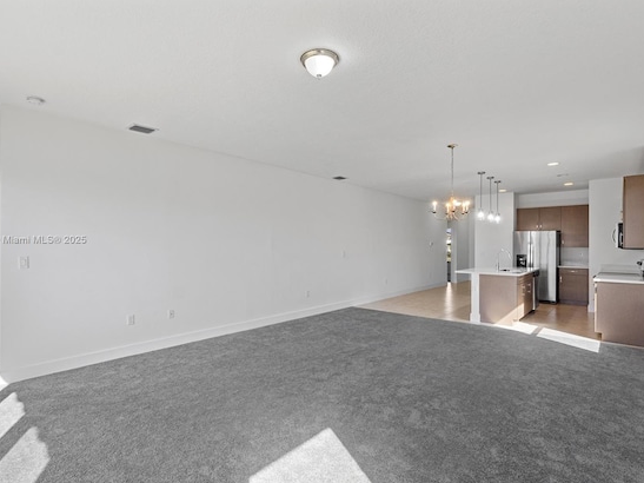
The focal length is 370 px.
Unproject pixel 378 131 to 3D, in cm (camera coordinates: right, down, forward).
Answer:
(66, -129, 429)

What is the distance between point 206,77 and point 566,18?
8.11 feet

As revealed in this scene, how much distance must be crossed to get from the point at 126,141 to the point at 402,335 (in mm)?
4491

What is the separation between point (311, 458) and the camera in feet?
7.52

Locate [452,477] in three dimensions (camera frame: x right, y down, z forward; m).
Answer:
(0.74, 1.35, 2.11)

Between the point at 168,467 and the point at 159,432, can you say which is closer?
the point at 168,467

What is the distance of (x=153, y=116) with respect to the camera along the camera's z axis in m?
3.79

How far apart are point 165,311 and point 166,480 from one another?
9.57 ft

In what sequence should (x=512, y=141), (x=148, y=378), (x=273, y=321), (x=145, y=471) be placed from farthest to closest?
(x=273, y=321), (x=512, y=141), (x=148, y=378), (x=145, y=471)

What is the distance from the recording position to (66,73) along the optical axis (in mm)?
2835

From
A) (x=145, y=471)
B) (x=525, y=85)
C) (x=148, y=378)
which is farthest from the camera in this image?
(x=148, y=378)

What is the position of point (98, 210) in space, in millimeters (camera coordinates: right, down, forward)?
(-2573, -357, 4127)

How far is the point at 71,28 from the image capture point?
2.23m

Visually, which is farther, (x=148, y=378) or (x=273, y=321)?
(x=273, y=321)

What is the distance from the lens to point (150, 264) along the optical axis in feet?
15.0

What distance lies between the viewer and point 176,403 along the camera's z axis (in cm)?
305

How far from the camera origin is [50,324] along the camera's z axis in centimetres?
376

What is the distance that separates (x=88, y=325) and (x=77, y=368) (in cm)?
45

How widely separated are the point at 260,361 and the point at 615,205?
7.24 meters

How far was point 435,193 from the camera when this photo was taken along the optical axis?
9.31 m

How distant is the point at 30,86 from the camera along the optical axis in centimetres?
308

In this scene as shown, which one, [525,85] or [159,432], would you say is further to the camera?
[525,85]

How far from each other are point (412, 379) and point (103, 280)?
3.57 metres
